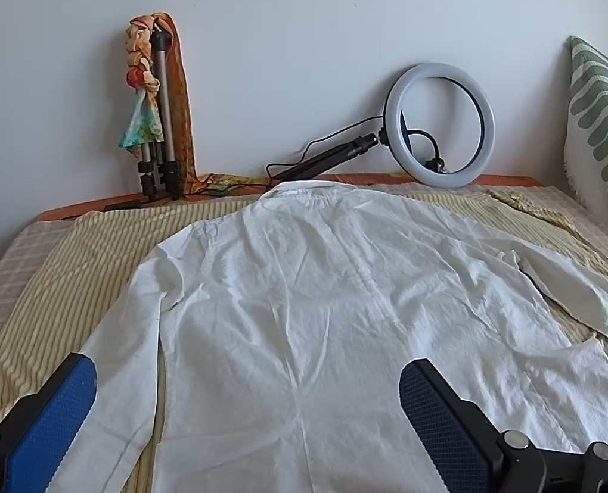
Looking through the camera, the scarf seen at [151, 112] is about 0.55 m away.
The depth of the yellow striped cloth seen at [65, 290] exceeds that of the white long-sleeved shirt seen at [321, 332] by 0.06 m.
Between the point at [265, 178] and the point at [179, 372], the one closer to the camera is the point at [179, 372].
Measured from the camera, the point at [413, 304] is 0.39 m away.
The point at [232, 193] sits 0.67 m from the camera.
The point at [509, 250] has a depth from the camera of 0.48 m.
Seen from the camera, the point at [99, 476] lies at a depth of 0.20 m.
